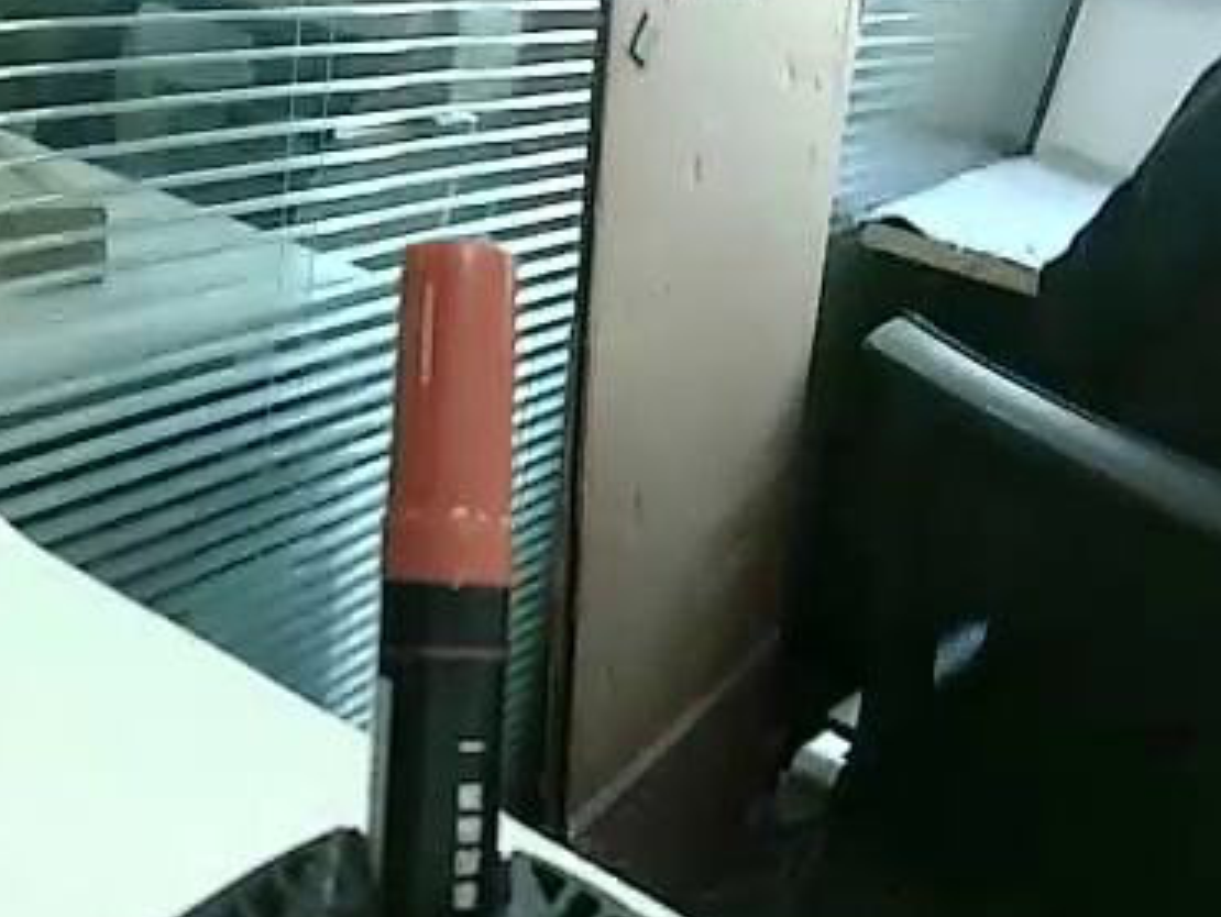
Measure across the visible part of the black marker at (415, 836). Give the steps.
Real size ≈ 1.1 cm
Endpoints: (371, 834), (496, 840)
Size in pixels = sqrt((496 - 371)^2 + (840 - 834)^2) = 125 px
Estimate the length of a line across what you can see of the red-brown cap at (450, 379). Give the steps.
Real size ≈ 3.1 cm
Endpoints: (446, 584), (454, 241)
Size in pixels = sqrt((454 - 446)^2 + (584 - 241)^2) = 343 px
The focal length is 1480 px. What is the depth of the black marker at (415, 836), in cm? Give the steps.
Depth = focal length * real size / size in pixels = 1480 * 1.1 / 125 = 13.0 cm
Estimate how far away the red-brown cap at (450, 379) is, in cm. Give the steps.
Depth = focal length * real size / size in pixels = 1480 * 3.1 / 343 = 13.4 cm
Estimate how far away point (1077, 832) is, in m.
0.62
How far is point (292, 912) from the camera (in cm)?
11.9
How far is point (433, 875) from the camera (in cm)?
13.1
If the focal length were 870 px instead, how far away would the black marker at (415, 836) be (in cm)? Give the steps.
Depth = focal length * real size / size in pixels = 870 * 1.1 / 125 = 7.7 cm
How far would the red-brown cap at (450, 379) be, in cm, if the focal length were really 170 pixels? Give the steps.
Depth = focal length * real size / size in pixels = 170 * 3.1 / 343 = 1.5 cm
